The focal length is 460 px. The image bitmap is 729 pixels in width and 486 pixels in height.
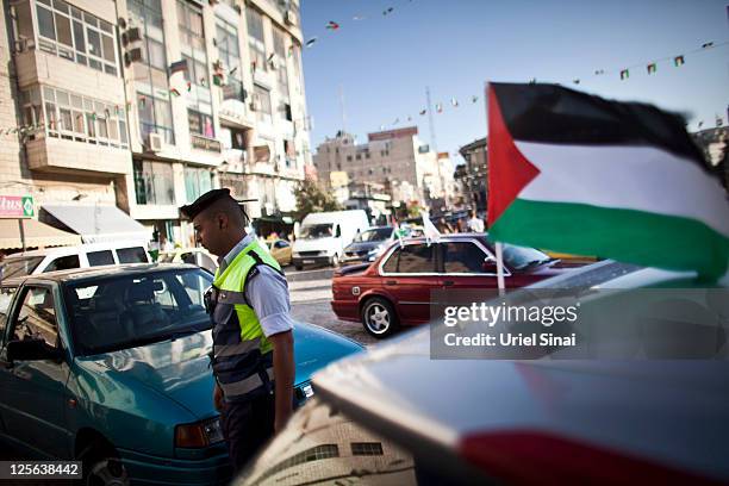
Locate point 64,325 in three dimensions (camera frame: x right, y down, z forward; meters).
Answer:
(-2.11, 0.58, 3.23)

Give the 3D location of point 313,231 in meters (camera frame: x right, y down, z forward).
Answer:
(-2.37, -0.53, 21.45)

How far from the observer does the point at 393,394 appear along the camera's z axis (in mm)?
930

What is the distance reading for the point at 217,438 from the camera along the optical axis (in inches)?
99.7

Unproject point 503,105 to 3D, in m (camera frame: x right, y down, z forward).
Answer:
(0.39, -0.39, 1.28)

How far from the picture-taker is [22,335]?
12.2ft

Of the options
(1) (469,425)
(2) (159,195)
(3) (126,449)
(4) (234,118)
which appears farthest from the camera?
(4) (234,118)

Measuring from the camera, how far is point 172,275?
399cm

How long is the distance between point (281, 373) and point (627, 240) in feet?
5.36

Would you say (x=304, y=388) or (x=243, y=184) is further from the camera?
(x=243, y=184)

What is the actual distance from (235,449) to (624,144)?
2.11 meters

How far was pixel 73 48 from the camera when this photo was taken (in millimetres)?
20719

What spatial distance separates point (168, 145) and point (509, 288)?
24.8m

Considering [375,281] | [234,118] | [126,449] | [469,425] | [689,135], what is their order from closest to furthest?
1. [469,425]
2. [689,135]
3. [126,449]
4. [375,281]
5. [234,118]

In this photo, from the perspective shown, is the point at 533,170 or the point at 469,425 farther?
the point at 533,170

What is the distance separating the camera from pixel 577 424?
28.9 inches

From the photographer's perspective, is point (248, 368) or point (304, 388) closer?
point (248, 368)

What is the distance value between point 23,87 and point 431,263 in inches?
809

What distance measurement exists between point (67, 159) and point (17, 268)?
41.1 feet

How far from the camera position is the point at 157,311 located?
3.66 meters

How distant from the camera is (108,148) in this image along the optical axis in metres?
22.0

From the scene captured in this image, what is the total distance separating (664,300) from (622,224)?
1.27 ft

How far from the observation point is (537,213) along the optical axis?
1259 millimetres
